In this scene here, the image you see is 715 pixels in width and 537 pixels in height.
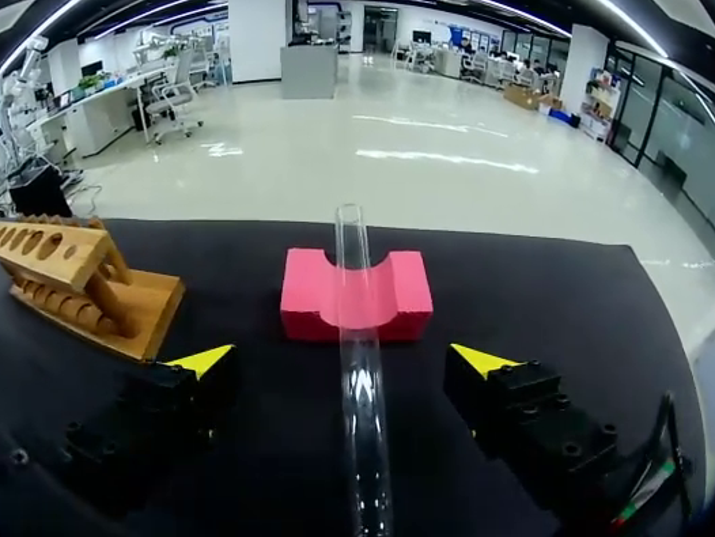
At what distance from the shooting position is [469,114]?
10.654ft

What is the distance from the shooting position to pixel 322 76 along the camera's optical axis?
3.01 meters

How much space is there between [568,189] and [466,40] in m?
5.04

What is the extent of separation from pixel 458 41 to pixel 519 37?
1.51 m

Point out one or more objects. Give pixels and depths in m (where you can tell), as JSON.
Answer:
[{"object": "pink block", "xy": [307, 301], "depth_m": 0.147}, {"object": "clear glass test tube", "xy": [362, 394]}]

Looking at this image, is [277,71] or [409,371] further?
[277,71]

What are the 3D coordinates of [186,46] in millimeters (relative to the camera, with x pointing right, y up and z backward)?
(-2542, 3249, -2729)

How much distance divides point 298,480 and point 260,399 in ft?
0.16

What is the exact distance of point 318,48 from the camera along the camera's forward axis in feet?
8.94

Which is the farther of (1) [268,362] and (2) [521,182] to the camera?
(2) [521,182]

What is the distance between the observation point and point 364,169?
1987mm

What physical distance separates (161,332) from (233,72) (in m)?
5.27

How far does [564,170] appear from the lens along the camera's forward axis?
8.264ft

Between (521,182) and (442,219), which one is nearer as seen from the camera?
(442,219)

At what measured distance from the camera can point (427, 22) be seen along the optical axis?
443.8 cm

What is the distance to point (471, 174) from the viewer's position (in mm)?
2107

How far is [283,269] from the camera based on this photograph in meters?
0.20

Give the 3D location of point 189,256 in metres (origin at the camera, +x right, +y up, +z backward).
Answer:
(-0.136, 0.008, -0.206)
